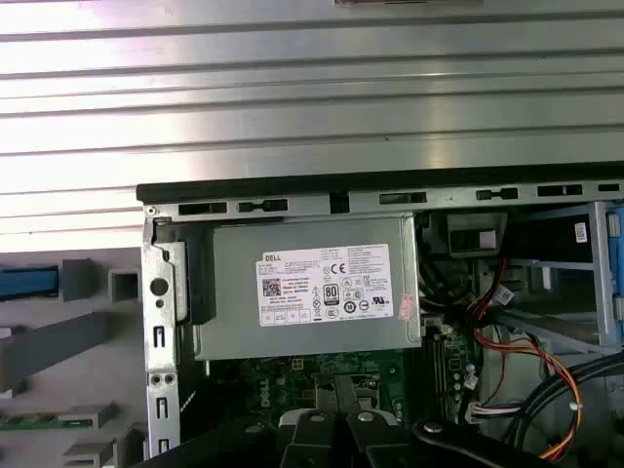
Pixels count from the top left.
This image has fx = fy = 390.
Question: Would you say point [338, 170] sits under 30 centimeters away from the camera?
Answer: no

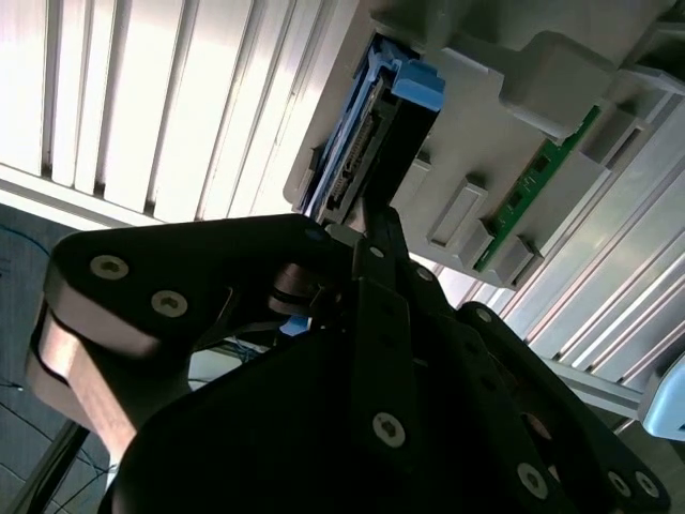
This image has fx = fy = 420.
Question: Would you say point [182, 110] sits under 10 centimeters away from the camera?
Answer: no

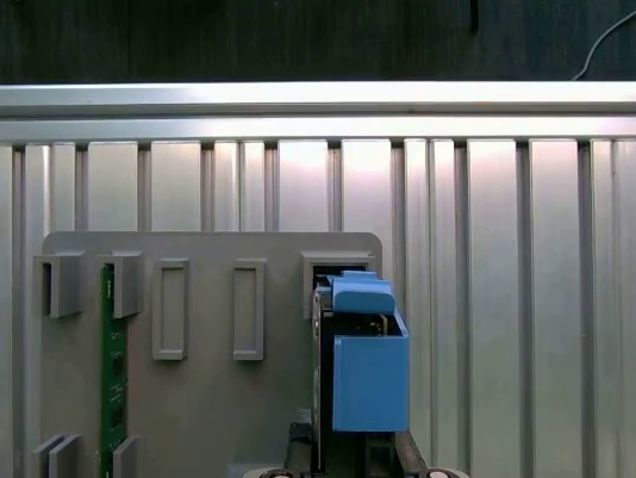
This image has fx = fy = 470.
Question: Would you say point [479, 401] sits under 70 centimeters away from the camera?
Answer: yes

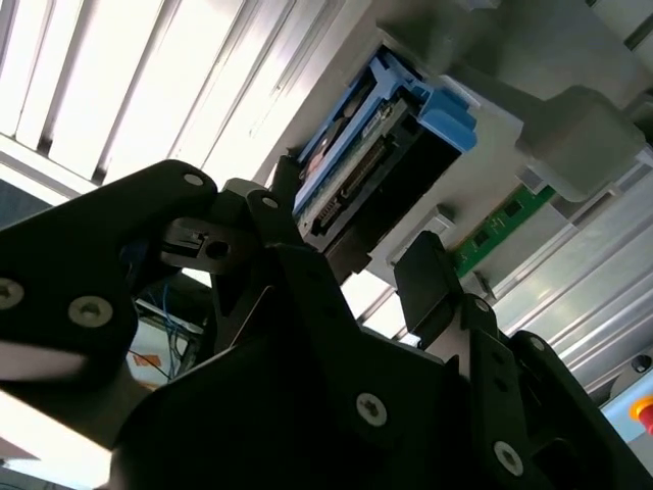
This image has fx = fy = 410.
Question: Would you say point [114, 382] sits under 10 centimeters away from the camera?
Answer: yes

